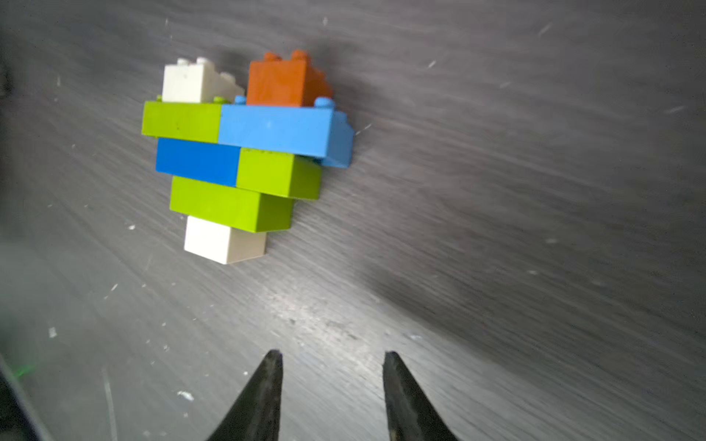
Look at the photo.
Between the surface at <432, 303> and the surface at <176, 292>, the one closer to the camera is the surface at <432, 303>.
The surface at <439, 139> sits 12 centimeters from the camera.
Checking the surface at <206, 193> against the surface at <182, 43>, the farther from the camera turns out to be the surface at <182, 43>.
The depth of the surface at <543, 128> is 10 centimeters.
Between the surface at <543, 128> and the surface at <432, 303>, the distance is 9 centimeters.
